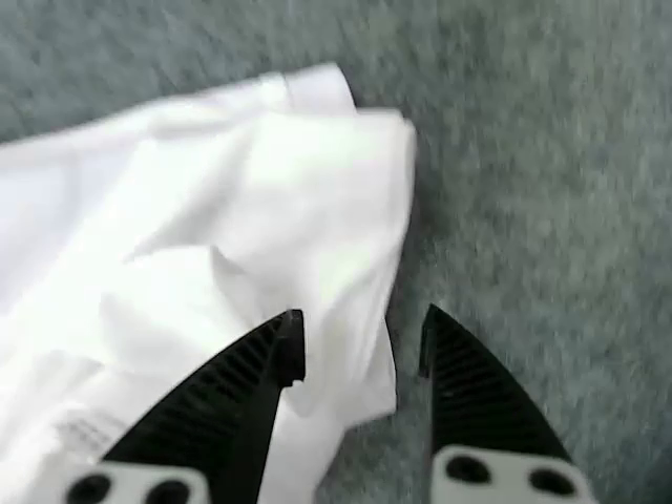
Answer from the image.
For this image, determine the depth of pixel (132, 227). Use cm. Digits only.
16.4
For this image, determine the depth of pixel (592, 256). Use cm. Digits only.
20.0
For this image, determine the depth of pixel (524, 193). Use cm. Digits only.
19.1
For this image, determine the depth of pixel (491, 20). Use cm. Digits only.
18.2
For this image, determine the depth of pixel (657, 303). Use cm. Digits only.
20.8
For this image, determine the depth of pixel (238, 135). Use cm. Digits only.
16.7
